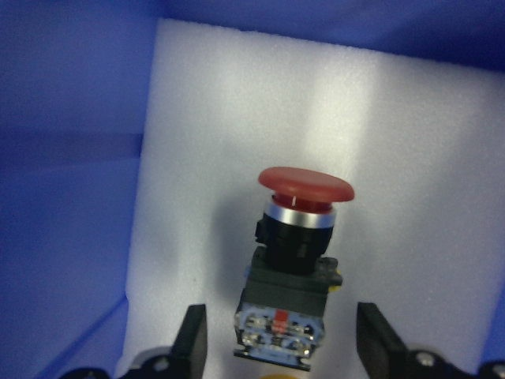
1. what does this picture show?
A wrist-camera view of a red mushroom-head push-button switch lying in a blue bin with a white bottom, with dark gripper fingers at the lower edge.
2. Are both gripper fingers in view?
Yes, two dark fingers are visible at the bottom of the frame.
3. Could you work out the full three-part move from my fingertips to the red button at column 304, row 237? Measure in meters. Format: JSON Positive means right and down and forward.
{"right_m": 0.007, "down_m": -0.042, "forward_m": -0.018}
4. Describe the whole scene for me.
A push-button switch with a red mushroom head lies on a white, foam-like surface inside a blue bin. Its body is black with a silver collar, and there's a contact block with screw terminals at the bottom end. Two dark gripper fingers come in from the bottom edge, one on each side of the switch's lower end.
